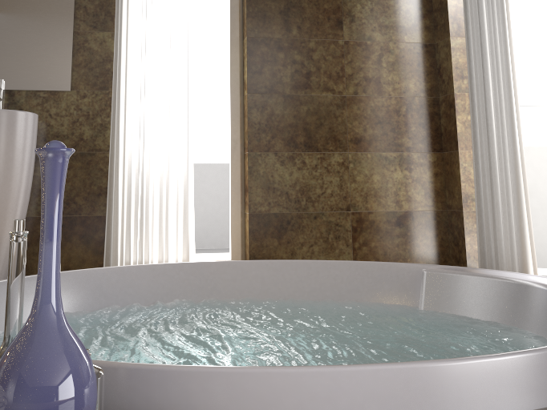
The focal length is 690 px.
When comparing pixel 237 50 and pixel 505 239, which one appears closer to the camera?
pixel 505 239

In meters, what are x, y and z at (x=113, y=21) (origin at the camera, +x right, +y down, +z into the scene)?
(-0.96, -1.08, 4.00)

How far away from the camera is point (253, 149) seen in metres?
4.21

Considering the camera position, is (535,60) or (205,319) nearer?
(205,319)

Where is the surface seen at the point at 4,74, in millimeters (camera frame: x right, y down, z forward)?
(-1541, -733, 3854)

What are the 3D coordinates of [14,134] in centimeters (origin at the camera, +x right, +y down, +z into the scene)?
(-132, -35, 350)

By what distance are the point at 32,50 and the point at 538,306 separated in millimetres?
3024

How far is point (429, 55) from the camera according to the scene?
448cm

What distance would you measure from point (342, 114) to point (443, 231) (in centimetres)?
96

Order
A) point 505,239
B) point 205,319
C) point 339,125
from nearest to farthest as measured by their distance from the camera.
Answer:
1. point 205,319
2. point 505,239
3. point 339,125

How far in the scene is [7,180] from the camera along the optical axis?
3.51m

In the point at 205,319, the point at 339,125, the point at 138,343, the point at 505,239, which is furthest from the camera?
the point at 339,125

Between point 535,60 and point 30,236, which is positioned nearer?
point 30,236

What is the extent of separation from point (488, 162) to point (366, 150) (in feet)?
2.54

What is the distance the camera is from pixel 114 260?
3962 millimetres

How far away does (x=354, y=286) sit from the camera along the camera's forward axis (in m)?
2.71

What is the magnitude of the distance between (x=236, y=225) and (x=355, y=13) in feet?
5.06

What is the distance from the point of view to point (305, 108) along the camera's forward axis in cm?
429

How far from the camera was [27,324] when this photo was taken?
0.94m

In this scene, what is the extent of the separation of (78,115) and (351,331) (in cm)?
246

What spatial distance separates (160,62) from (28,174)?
1.00m

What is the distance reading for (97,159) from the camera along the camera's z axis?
3995 mm

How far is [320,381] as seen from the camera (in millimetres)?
1105
